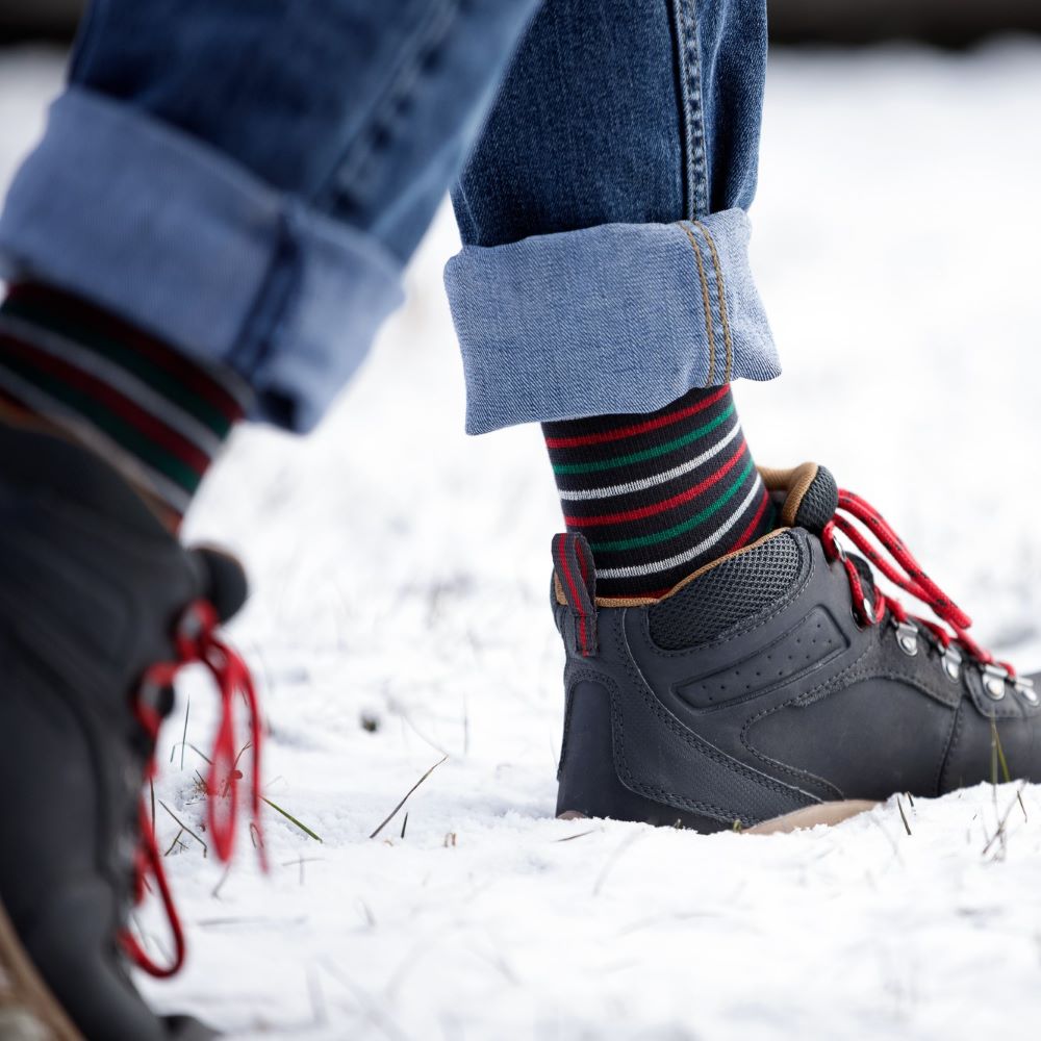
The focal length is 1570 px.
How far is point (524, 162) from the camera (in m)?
0.715
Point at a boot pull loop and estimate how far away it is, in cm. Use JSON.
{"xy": [577, 587], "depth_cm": 73.1}
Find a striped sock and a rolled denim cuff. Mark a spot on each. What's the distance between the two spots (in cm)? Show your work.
Striped sock: pixel (659, 490), depth ≈ 73.7 cm
Rolled denim cuff: pixel (607, 319), depth ≈ 69.3 cm
Difference in the image plane ≈ 8.0 cm
Depth difference = 73.7 - 69.3 = 4.4 cm
Straight-line distance = √(difference in the image plane² + depth difference²) = √(8.0² + 4.4²) = 9.1 cm
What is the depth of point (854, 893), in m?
0.635
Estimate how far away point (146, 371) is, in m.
0.537
